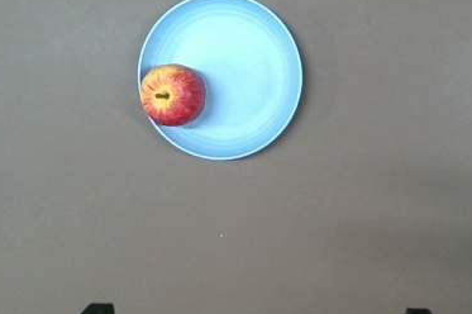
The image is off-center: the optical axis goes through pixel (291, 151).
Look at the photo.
Operator: Assuming the axes x right, y down, z forward, what is the location of the apple in m relative to the camera?
Robot: (-0.136, -0.066, 0.558)
